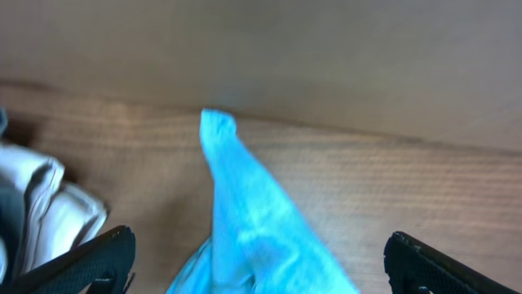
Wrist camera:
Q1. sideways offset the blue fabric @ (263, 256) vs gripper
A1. 0.002 metres to the right

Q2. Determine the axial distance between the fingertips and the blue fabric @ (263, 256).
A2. 0.086 metres

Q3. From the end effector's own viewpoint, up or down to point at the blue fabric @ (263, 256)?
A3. down

